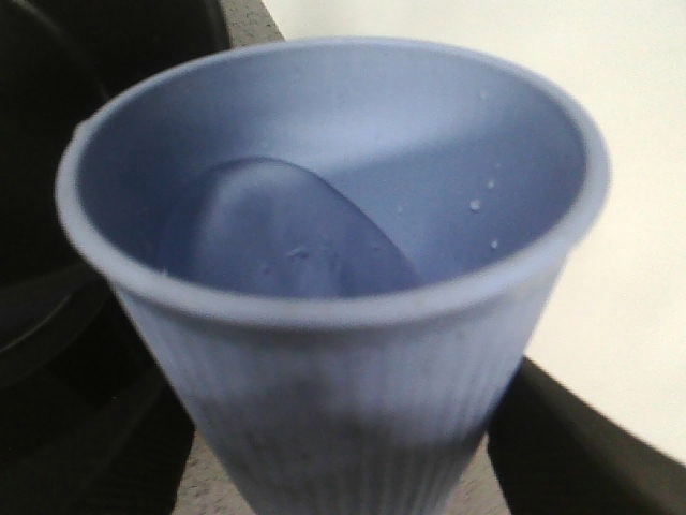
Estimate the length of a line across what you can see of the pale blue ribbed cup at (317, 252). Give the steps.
Actual size ≈ 7.6 cm
Endpoints: (79, 128), (520, 358)
Apparent size = √((520 - 79)² + (358 - 128)²) = 497 px
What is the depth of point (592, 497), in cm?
7.7
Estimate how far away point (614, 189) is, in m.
0.307
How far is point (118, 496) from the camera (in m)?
0.080
